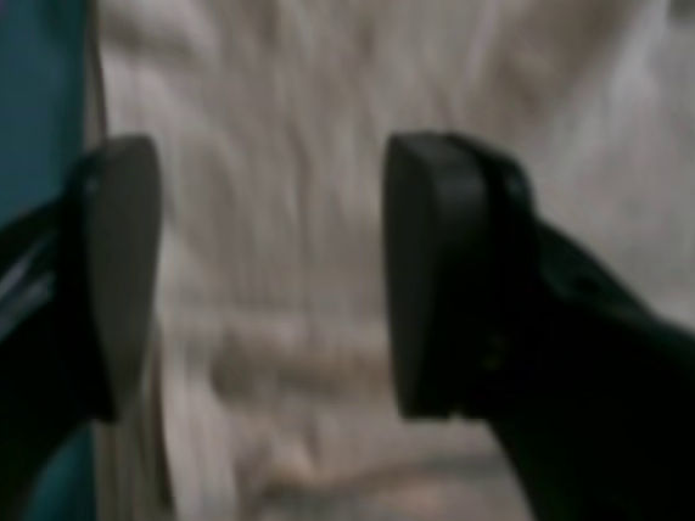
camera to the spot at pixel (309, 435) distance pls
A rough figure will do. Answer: 21 centimeters from the camera.
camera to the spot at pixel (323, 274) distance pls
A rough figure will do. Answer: 22 centimeters from the camera.
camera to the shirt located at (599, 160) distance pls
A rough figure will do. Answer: 25 centimeters from the camera.
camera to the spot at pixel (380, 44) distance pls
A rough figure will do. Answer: 23 centimeters from the camera.
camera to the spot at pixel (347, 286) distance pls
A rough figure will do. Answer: 22 centimeters from the camera.
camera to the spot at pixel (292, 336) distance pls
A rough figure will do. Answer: 21 centimeters from the camera.
